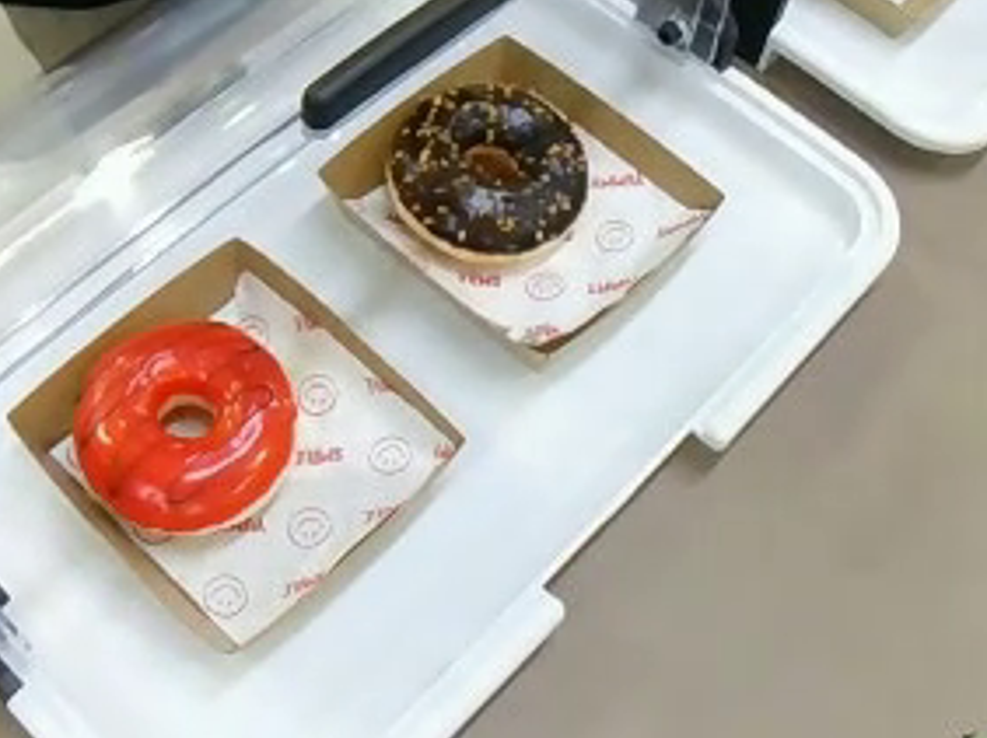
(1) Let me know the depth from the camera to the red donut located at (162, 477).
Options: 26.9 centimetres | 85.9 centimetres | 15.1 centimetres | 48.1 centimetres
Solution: 48.1 centimetres
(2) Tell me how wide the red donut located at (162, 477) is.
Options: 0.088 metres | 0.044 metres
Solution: 0.088 metres
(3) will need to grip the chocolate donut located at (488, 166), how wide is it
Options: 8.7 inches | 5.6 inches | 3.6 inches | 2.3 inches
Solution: 3.6 inches
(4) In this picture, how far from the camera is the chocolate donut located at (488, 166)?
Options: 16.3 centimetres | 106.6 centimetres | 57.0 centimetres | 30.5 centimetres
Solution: 57.0 centimetres
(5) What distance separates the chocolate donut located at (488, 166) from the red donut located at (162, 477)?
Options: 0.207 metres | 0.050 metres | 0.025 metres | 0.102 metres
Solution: 0.207 metres
